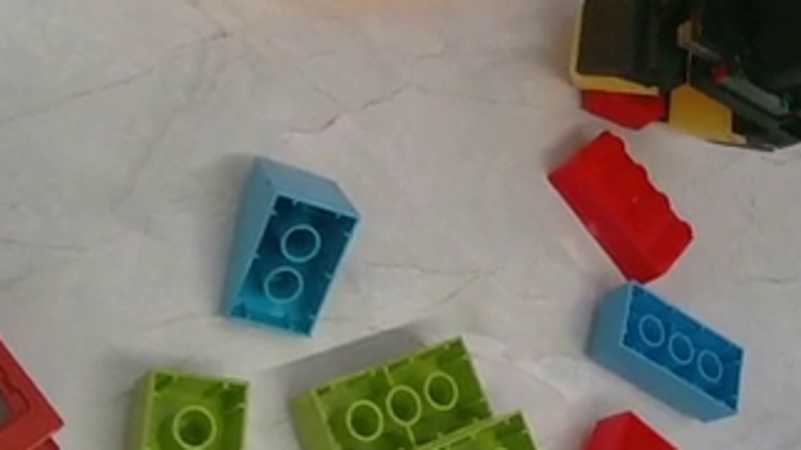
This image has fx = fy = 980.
(1) To approach the light blue lego near column 650, row 344, should a gripper at the image's centre head right or left in the picture? Return JSON.
Solution: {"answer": "right"}
(2) If the light blue lego near column 650, row 344 were pushed sideways toward the image's middle, would it go right or left? Return JSON.
Solution: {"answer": "left"}
